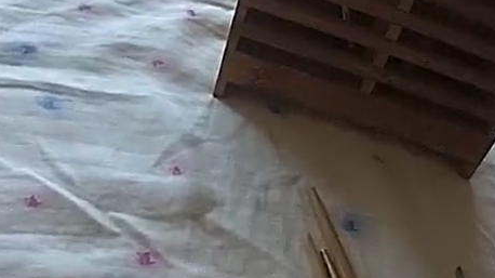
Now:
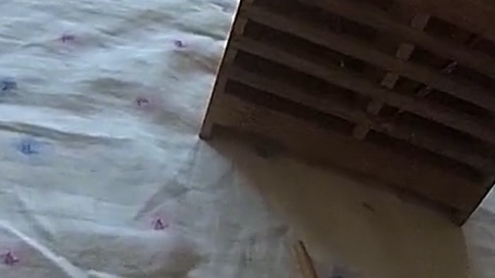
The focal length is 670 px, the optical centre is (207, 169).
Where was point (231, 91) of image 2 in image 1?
[243, 48]
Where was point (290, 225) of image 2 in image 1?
[302, 174]
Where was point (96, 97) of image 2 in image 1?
[114, 60]
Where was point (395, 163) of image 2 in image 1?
[401, 117]
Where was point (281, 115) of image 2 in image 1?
[291, 71]
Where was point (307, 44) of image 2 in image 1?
[313, 1]
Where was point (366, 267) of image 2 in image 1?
[377, 213]
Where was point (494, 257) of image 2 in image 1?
out of view
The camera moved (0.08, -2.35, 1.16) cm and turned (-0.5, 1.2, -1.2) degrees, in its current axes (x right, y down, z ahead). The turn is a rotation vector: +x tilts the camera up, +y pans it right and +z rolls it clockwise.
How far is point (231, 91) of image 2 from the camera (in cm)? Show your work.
Match in image 1: (243, 48)
Lens distortion: small
With the camera's turn undone = (243, 48) rotated by (0.5, -1.2, 1.2) degrees = (232, 43)
Disparity in y = 43 - 91 = -48 px
Pixels from centre = 43 - 169 = -126 px
Depth = (focal length * move down - pixels from centre * move ahead) / disparity = (670 * (-2.35) - (-126) * 1.16) / (-48) = (-1574.5 - (-146.16)) / (-48) = -1428.34 / (-48) = 29.8 cm
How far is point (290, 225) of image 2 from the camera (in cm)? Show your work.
Match in image 1: (302, 174)
Lens distortion: small
With the camera's turn undone = (302, 174) rotated by (0.5, -1.2, 1.2) degrees = (288, 170)
Disparity in y = 170 - 225 = -55 px
Pixels from centre = 170 - 169 = 1 px
Depth = (focal length * move down - pixels from centre * move ahead) / disparity = (670 * (-2.35) - 1 * 1.16) / (-55) = (-1574.5 - 1.16) / (-55) = -1575.66 / (-55) = 28.6 cm
